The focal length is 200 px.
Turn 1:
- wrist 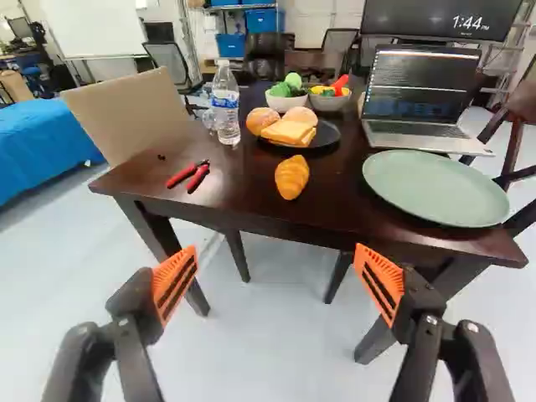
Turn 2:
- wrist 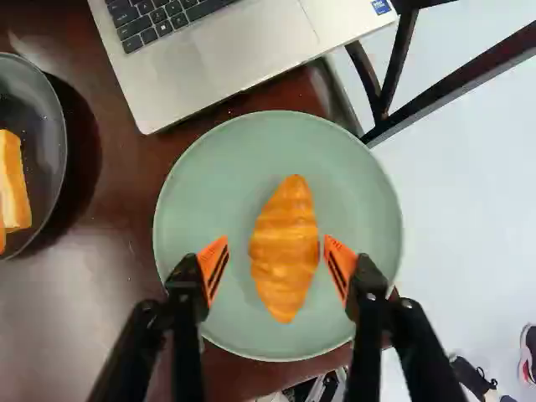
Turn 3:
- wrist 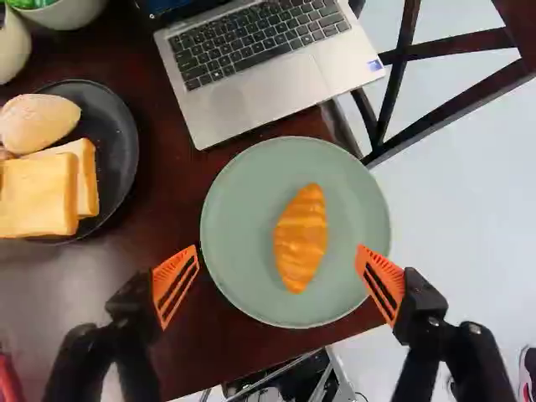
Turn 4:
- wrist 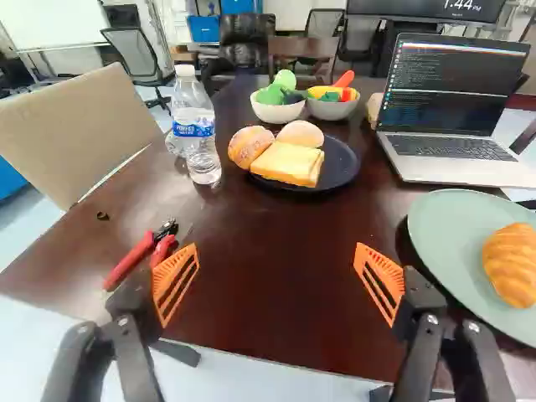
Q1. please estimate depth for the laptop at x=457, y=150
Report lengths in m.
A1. Roughly 0.45 metres.

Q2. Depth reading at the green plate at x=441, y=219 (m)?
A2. Roughly 0.31 metres.

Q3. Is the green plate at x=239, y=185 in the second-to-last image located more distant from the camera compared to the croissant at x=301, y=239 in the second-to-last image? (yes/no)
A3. Yes.

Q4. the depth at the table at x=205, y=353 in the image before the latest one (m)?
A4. Roughly 0.26 metres.

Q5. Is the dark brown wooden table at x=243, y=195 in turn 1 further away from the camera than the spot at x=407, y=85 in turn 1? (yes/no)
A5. No.

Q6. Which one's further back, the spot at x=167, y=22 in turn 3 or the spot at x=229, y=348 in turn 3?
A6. The spot at x=167, y=22 in turn 3.

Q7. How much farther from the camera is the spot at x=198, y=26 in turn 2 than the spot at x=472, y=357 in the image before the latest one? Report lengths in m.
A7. 0.12 metres.

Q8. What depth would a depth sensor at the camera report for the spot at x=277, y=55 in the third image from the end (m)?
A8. Roughly 0.21 metres.

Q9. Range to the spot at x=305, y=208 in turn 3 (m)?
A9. Roughly 0.25 metres.

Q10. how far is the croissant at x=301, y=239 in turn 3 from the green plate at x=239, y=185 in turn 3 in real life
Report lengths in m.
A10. Roughly 0.12 metres.

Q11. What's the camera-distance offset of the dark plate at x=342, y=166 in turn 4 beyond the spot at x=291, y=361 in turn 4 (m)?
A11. Roughly 0.23 metres.

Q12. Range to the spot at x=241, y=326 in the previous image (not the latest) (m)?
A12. Roughly 0.27 metres.

